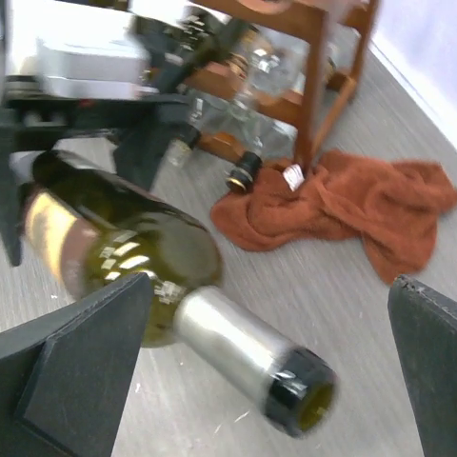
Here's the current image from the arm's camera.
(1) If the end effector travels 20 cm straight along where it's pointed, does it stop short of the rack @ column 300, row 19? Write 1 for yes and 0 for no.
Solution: 1
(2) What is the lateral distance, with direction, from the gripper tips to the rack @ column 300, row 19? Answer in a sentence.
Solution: Taken left-right from the claw, the rack @ column 300, row 19 is located 2.7 cm right.
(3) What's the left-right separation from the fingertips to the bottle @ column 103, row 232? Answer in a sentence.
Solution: Measured sideways from the fingers, the position of the bottle @ column 103, row 232 is 7.8 cm left.
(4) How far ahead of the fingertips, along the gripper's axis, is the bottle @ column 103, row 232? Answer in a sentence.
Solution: Moving straight along its axis, the tool tip reaches the level of the bottle @ column 103, row 232 after 4.4 cm.
